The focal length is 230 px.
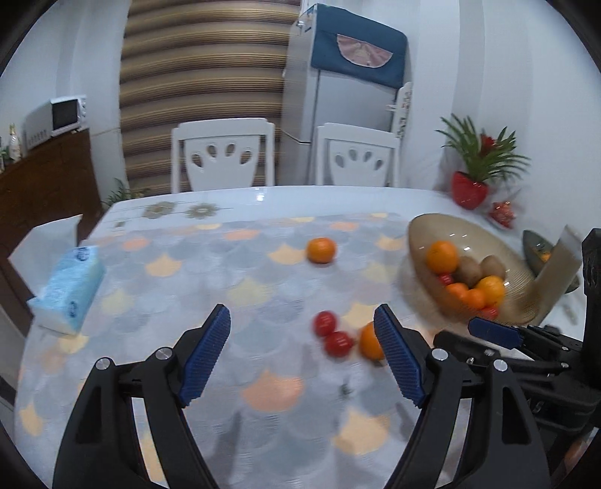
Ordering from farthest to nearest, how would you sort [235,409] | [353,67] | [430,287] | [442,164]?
1. [353,67]
2. [442,164]
3. [430,287]
4. [235,409]

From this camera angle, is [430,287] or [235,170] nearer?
[430,287]

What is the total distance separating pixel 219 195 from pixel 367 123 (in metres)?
0.973

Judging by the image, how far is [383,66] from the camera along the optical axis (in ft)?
2.969

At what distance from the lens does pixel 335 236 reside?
414 mm

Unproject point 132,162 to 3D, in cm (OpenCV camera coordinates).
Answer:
(-132.0, -67.0, 137.7)

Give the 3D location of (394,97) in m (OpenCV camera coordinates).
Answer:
(0.534, -0.857, 1.039)

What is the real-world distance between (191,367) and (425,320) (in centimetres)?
29.9

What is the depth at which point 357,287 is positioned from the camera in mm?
320

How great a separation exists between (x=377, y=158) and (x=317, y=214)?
54.0 centimetres

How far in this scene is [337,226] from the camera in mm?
443

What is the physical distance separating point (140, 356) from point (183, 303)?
0.092m

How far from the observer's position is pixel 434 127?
2.321 feet

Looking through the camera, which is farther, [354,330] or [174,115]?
[174,115]

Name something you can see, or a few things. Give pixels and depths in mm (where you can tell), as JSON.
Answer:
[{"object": "tissue pack", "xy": [70, 286]}, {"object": "glass fruit bowl", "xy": [424, 235]}, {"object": "lone orange", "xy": [322, 249], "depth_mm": 340}, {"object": "patterned table", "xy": [168, 286], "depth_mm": 279}]

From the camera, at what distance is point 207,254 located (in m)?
0.335

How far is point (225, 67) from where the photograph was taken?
121.7 centimetres

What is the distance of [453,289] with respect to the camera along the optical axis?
0.866 ft
